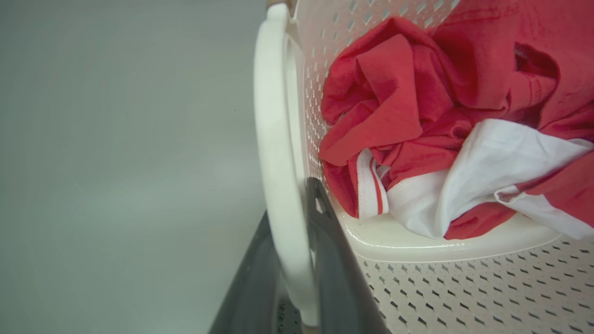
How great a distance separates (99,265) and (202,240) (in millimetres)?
182

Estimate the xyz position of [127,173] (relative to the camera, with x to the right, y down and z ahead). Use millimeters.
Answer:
(-283, -6, 366)

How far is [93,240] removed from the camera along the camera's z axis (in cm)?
36.3

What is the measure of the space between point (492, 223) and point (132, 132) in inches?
19.04

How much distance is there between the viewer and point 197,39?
0.369 metres

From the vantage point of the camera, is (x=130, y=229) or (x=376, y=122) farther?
(x=130, y=229)

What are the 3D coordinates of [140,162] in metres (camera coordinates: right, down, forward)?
(-0.260, -0.024, 0.367)

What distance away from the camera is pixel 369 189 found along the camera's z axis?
0.551 ft

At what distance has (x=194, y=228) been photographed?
1.211ft

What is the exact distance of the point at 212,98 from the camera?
1.219ft

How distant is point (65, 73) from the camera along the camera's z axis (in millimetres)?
354

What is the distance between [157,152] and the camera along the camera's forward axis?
36.7 centimetres

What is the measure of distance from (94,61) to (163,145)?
18.3cm

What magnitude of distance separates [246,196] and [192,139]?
130 millimetres

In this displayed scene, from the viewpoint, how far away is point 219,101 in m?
0.372

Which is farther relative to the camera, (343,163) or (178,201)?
(178,201)

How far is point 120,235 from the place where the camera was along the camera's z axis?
14.37 inches

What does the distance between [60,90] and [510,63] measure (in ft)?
1.896

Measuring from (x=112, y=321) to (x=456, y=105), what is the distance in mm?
551

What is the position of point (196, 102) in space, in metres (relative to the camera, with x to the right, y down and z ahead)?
(-0.168, -0.123, 0.370)

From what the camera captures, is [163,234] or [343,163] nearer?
[343,163]
